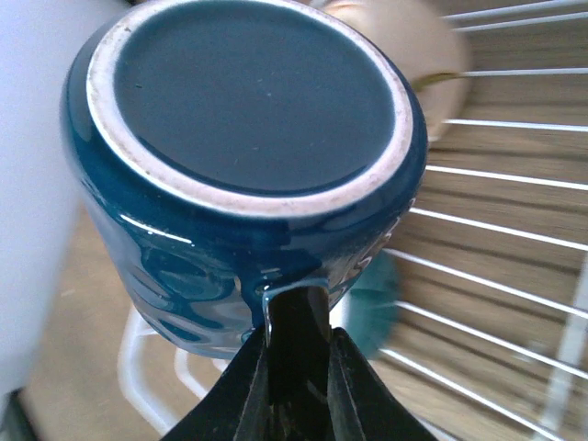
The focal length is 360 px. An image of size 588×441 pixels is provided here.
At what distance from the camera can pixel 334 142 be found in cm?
8.0

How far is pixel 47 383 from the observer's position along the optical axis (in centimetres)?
54.0

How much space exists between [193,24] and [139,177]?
0.152ft

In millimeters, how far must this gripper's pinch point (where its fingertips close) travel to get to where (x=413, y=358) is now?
167

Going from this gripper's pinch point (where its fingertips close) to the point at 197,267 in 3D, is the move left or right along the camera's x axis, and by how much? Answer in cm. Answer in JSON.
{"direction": "left", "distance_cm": 2.1}

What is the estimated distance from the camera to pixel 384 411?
2.17 inches

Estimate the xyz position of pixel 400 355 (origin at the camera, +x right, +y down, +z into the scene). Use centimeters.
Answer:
(7.2, 9.0, 23.8)

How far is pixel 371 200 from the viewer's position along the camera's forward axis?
75mm

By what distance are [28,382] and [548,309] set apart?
0.726m

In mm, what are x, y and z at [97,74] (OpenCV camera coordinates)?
(-40, -30, 72)

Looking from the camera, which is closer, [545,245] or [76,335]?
[545,245]

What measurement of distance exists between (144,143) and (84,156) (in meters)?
0.011

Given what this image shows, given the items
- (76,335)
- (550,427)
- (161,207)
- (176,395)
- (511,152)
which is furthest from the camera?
(76,335)

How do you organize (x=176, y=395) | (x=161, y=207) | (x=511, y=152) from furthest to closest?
(x=176, y=395) > (x=511, y=152) > (x=161, y=207)

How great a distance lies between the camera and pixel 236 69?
8.4cm

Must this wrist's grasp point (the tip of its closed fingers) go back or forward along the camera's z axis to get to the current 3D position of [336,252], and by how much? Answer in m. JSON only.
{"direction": "back", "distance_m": 0.020}

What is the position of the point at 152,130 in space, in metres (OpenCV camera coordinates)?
(-0.027, -0.018, 0.070)

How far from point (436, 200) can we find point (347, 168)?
0.182 meters

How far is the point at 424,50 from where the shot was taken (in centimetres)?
19.8

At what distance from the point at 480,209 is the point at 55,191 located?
64.8 cm

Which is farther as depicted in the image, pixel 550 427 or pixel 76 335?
pixel 76 335

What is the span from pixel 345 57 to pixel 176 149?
5.3 centimetres

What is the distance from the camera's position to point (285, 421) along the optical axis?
0.075 metres

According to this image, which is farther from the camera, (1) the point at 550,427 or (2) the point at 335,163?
(1) the point at 550,427

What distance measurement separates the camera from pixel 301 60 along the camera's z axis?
0.298ft

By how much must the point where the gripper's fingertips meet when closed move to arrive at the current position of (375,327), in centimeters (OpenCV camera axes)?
(4.8, 3.0, 12.0)

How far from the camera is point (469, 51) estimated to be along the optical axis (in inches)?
9.40
